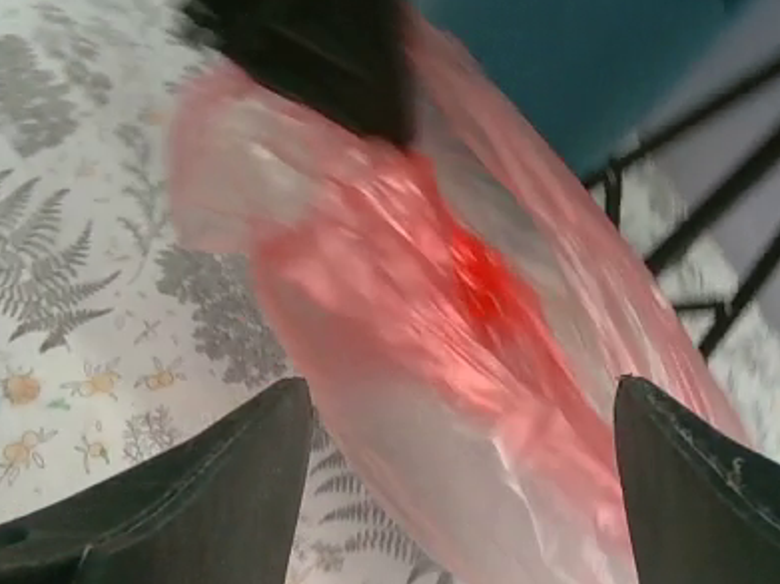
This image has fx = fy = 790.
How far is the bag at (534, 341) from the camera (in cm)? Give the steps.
Real size ≈ 12.8 cm
Opposite edges: (360, 473), (642, 261)
Size in pixels = sqrt((642 - 360)^2 + (473 - 261)^2) = 353 px
Distance from the camera = focal length * real size / size in pixels = 790 * 12.8 / 353 = 28.6 cm
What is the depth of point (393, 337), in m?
0.275
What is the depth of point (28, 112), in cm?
54.7
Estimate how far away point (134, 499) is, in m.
0.087
